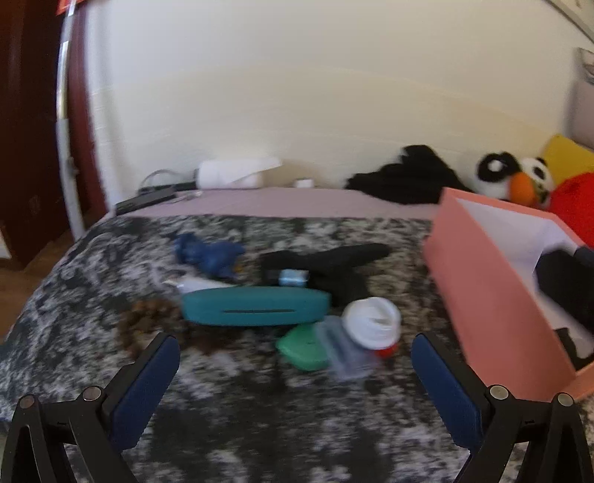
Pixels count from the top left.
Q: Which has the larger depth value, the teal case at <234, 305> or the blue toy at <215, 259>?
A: the blue toy
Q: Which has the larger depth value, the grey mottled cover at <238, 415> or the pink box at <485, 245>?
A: the pink box
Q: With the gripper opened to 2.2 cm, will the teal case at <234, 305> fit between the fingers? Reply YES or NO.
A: NO
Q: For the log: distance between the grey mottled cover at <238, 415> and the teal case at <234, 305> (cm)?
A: 11.1 cm
